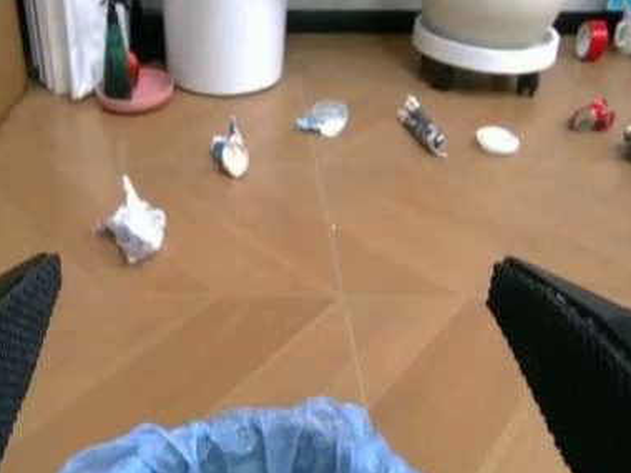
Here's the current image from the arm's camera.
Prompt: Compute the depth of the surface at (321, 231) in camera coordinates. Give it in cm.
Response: It's 103.3 cm away.

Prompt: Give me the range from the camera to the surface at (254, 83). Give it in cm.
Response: Depth: 149.0 cm.

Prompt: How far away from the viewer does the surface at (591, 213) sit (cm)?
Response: The depth is 115.1 cm.

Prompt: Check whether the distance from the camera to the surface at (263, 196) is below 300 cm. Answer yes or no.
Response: Yes

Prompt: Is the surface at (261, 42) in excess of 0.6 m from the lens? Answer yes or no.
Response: Yes

